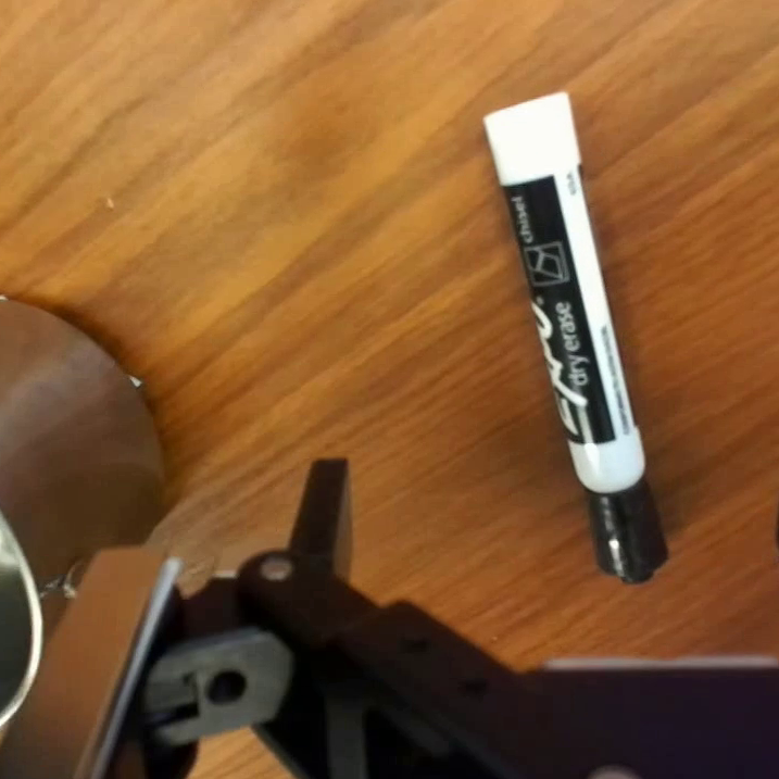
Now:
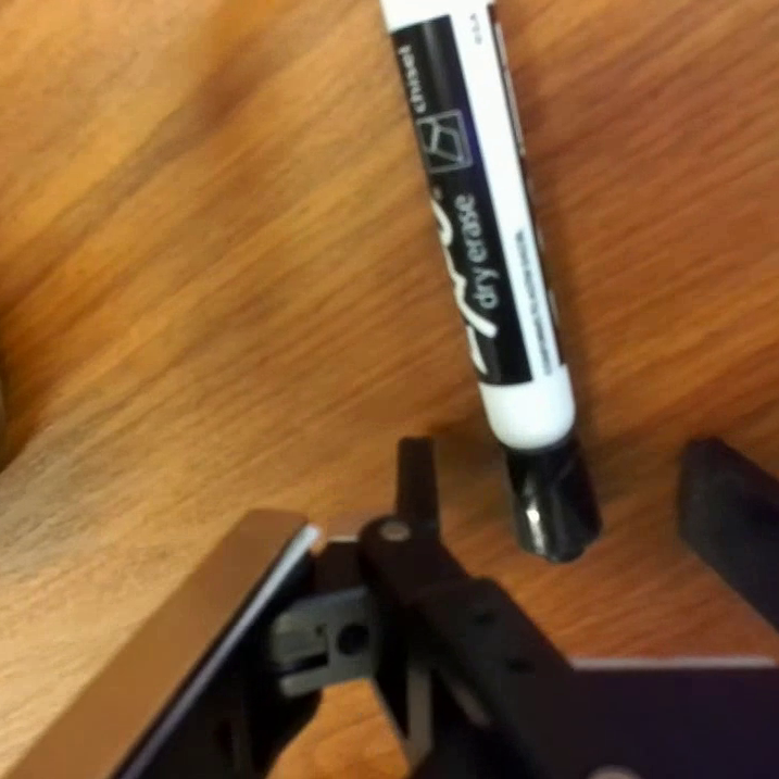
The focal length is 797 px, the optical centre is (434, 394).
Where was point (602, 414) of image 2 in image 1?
[666, 461]
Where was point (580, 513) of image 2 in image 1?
[652, 542]
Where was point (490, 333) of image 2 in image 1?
[581, 403]
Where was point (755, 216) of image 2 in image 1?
[778, 306]
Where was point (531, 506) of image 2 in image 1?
[613, 537]
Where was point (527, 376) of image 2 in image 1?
[611, 436]
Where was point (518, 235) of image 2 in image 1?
[603, 329]
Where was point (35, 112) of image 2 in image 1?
[205, 241]
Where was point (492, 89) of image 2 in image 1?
[583, 225]
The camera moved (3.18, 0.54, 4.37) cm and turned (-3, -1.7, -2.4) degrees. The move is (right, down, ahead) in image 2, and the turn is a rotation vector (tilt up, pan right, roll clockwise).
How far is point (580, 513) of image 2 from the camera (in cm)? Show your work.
In image 1: (652, 542)
Lens distortion: small
Corrected for the turn = (652, 542) rotated by (3, 1.7, 2.4) degrees = (670, 510)
Shift in x = 670 − 580 = 90 px
Pixels from centre = 670 − 434 = 236 px
Depth = (focal length × move right − pixels from centre × move ahead) ÷ shift = (797 × 3.18 − 236 × 4.37) ÷ 90 = (2534.46 − 1031.32) ÷ 90 = 1503.14 ÷ 90 = 16.7 cm
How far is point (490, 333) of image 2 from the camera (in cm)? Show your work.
In image 1: (581, 403)
Lens distortion: small
Corrected for the turn = (581, 403) rotated by (3, 1.7, 2.4) degrees = (606, 368)
Shift in x = 606 − 490 = 116 px
Pixels from centre = 606 − 434 = 172 px
Depth = (focal length × move right − pixels from centre × move ahead) ÷ shift = (797 × 3.18 − 172 × 4.37) ÷ 116 = (2534.46 − 751.64) ÷ 116 = 1782.82 ÷ 116 = 15.4 cm
